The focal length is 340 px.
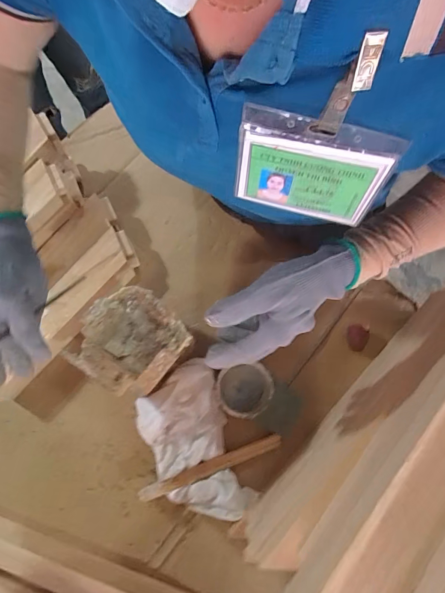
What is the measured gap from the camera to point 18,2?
277 millimetres

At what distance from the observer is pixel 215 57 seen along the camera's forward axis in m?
0.234

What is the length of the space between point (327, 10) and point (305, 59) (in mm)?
19

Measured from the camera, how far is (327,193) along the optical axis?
9.73 inches

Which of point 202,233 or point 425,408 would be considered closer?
point 425,408

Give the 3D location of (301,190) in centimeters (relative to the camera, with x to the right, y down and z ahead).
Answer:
(5.8, -7.8, 25.1)

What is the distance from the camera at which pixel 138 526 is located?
50.0 centimetres

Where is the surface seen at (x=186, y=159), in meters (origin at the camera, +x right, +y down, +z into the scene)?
(-0.031, -0.118, 0.295)

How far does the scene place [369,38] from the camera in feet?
0.501

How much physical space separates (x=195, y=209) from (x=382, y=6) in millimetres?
499

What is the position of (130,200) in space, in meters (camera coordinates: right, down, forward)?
(-0.172, -0.179, 0.640)

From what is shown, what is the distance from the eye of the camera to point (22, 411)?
0.539 metres

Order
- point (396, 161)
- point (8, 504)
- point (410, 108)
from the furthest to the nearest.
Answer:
point (8, 504), point (396, 161), point (410, 108)

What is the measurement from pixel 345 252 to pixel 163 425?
13.28 inches

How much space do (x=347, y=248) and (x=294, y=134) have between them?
12.1cm

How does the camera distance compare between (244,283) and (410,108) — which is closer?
(410,108)

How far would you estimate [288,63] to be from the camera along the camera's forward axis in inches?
6.56

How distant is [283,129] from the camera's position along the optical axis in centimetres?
21.1

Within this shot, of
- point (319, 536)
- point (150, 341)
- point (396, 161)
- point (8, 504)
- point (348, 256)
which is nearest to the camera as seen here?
point (396, 161)

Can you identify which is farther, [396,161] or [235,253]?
[235,253]

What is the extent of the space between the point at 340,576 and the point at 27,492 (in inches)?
17.56

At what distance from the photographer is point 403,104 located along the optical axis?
18.1 centimetres

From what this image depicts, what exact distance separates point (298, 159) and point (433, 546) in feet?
1.011
